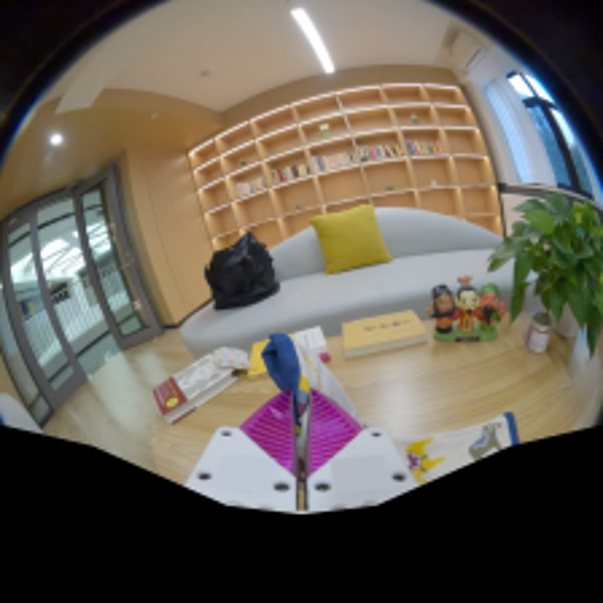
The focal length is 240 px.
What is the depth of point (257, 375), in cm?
54.6
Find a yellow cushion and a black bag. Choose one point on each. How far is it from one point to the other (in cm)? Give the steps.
Yellow cushion: at (351, 240), depth ≈ 133.9 cm
Black bag: at (240, 275), depth ≈ 114.2 cm
Difference across the image ≈ 63.6 cm
Depth difference = 133.9 − 114.2 = 19.7 cm
Straight-line distance = √(difference across the image² + depth difference²) = √(63.6² + 19.7²) = 66.6 cm
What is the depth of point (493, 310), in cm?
39.8
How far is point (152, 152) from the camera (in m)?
1.89
